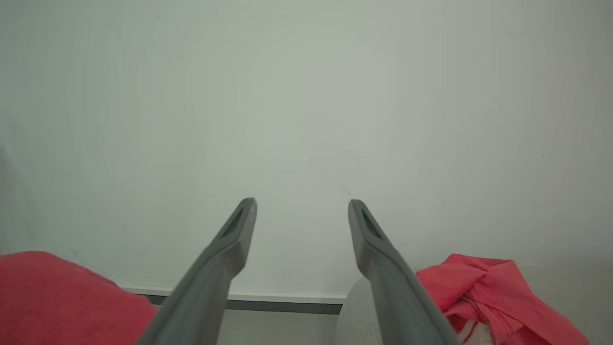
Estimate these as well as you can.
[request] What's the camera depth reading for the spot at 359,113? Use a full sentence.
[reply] In camera coordinates, the spot at 359,113 has a depth of 58.6 cm.
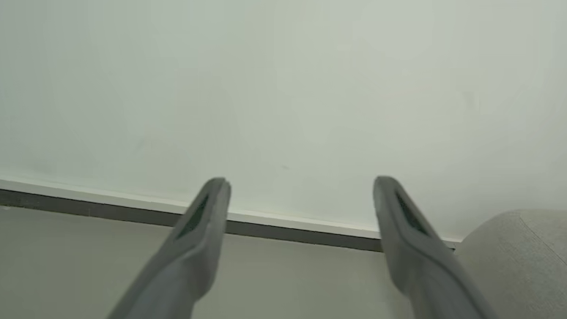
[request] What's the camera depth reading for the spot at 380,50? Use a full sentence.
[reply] In camera coordinates, the spot at 380,50 has a depth of 64.7 cm.
